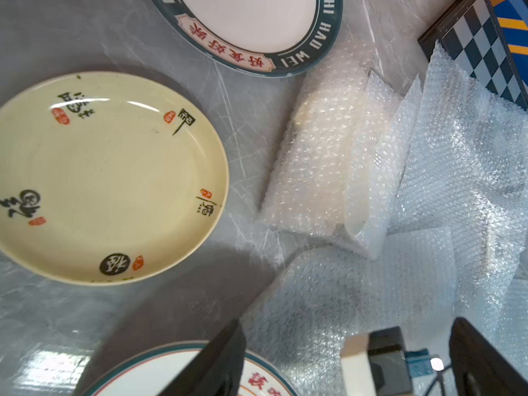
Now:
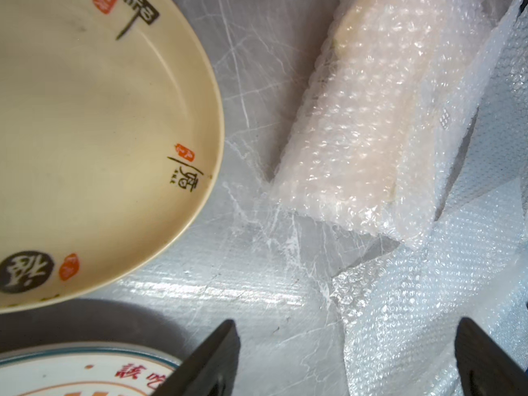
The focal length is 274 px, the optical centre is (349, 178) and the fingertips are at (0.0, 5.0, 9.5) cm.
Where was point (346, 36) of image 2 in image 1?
[300, 117]
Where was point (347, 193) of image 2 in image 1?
[308, 209]
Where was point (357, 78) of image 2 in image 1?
[309, 140]
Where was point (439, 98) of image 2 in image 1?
[371, 147]
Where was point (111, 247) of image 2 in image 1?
[160, 251]
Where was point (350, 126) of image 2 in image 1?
[306, 168]
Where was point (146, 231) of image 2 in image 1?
[182, 241]
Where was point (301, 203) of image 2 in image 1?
[278, 219]
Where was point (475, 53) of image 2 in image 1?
[392, 117]
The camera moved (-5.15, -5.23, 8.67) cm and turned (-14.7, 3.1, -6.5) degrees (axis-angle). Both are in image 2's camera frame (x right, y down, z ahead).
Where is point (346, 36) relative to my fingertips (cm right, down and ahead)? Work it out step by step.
Same point in image 1: (300, 117)
Lens distortion: small
Without the rotation = (300, 117) rotated by (14.7, -3.1, 6.5) degrees = (291, 29)
Shift in x = 291 - 346 = -55 px
Pixels from centre = 291 - 349 = -58 px
Depth = (focal length * move right - pixels from centre * move ahead) / shift = (274 * (-5.15) - (-58) * 8.67) / (-55) = (-1411.1 - (-502.86)) / (-55) = -908.24 / (-55) = 16.5 cm
Right of the camera: about -0.2 cm
Down from the camera: about -8.1 cm
From the fingertips = (right, down, depth) - fingertips = (-0.2, -8.1, 16.5) - (0.0, 5.0, 9.5) = (-0.2, -13.1, 7.0) cm
Is that point where the fingertips would close? no
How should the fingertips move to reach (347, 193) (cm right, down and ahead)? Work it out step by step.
Same point in image 1: (308, 209)
Lens distortion: small
Without the rotation = (308, 209) rotated by (14.7, -3.1, 6.5) degrees = (293, 133)
Shift in y = 133 - 193 = -60 px
Pixels from centre = 133 - 178 = -45 px
Depth = (focal length * move down - pixels from centre * move ahead) / shift = (274 * (-5.23) - (-45) * 8.67) / (-60) = (-1433.02 - (-390.15)) / (-60) = -1042.87 / (-60) = 17.4 cm
Right of the camera = (x - centre x) * depth / focal length = (347 - 349) * 17.4 / 274 = -0.1 cm
Down from the camera = (y - centre y) * depth / focal length = (193 - 178) * 17.4 / 274 = 1.0 cm
From the fingertips = (right, down, depth) - fingertips = (-0.1, 1.0, 17.4) - (0.0, 5.0, 9.5) = (-0.1, -4.0, 7.9) cm
Is that point where the fingertips would close? no
